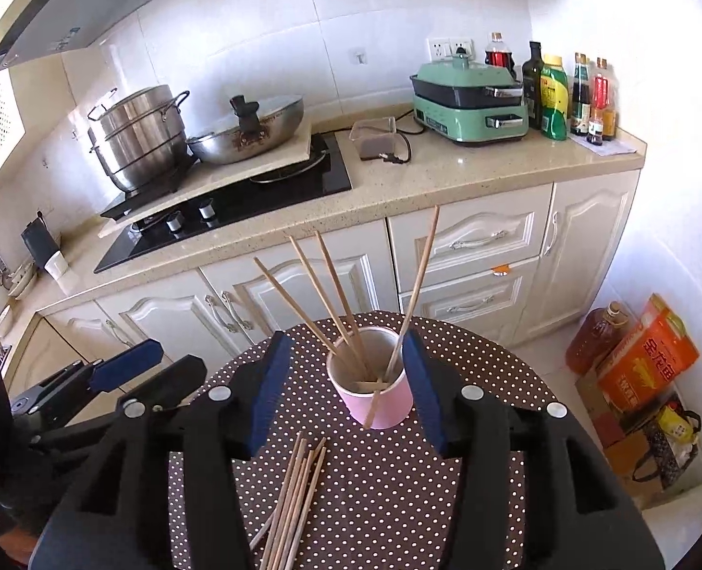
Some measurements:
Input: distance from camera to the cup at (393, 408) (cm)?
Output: 28.7cm
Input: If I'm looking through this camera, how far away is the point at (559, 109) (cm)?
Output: 52.1cm
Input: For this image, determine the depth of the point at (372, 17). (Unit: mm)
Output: 653mm
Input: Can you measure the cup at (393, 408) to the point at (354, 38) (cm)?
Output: 100.3cm
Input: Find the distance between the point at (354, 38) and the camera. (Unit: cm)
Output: 70.6cm
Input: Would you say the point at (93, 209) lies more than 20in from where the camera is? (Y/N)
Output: Y
